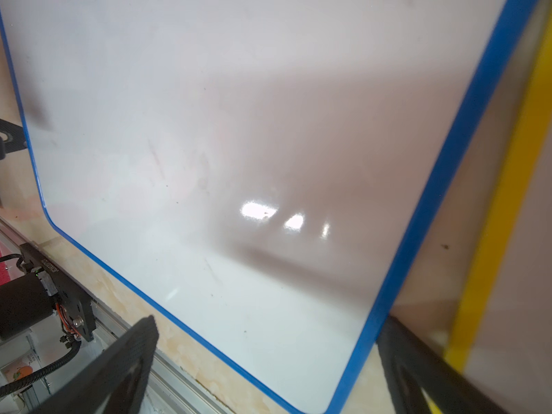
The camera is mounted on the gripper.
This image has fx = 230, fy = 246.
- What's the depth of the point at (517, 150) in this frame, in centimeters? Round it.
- 7 centimeters
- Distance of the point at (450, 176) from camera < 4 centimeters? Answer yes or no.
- no
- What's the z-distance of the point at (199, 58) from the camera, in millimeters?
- 97 millimeters
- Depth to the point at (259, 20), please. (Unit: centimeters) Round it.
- 8 centimeters
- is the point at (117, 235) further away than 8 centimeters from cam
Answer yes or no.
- yes
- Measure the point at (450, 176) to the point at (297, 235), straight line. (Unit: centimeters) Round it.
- 6 centimeters
